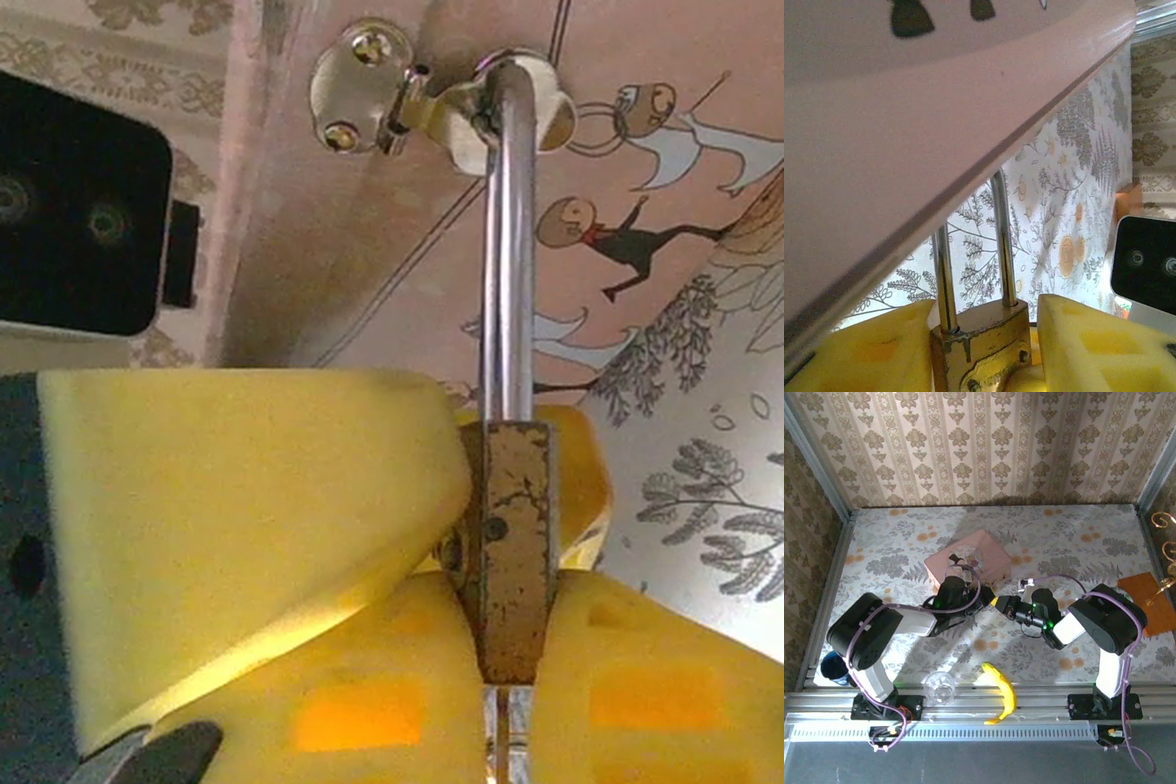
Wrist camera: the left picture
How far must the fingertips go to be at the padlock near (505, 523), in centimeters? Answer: Around 2.0 centimeters
